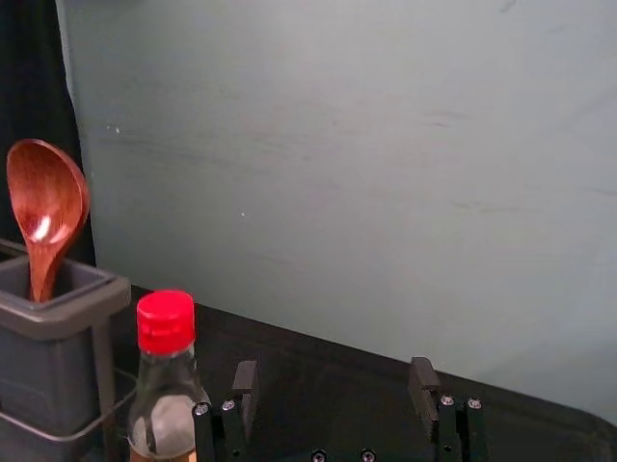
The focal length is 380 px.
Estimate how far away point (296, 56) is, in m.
0.677
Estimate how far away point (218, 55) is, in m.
0.722
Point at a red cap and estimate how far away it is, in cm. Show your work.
Position in the image: (166, 312)
Opposite edges: (164, 291), (167, 353)
Span in pixels = sqrt((167 - 164)^2 + (353 - 291)^2) = 62 px
True span ≈ 3.3 cm
Depth = focal length * true span / span in pixels = 380 * 3.3 / 62 = 20.2 cm
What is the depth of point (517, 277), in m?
0.665
